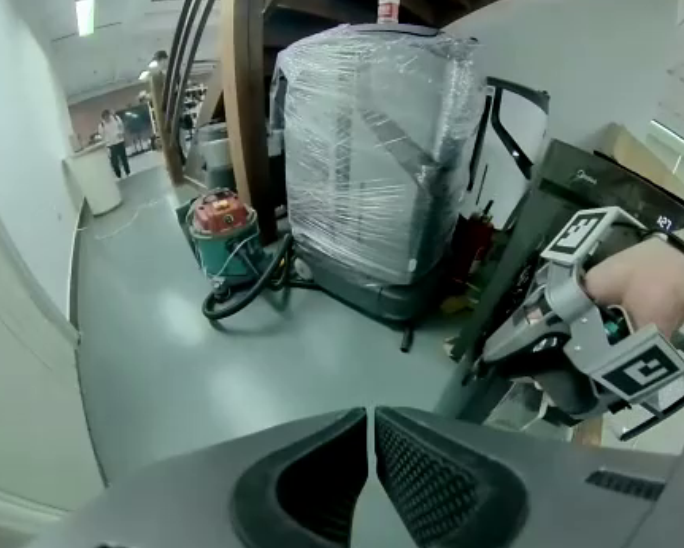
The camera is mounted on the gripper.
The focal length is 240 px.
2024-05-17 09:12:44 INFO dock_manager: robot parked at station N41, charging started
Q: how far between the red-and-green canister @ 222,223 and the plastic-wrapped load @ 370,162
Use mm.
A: 664 mm
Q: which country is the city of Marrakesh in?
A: Marrakesh is in Morocco.
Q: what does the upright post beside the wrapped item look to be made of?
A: It looks like it's made of wood.
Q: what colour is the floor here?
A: Grey-green
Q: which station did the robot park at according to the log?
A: It parked at station N41.
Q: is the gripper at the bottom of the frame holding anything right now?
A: No, there's nothing between its jaws.
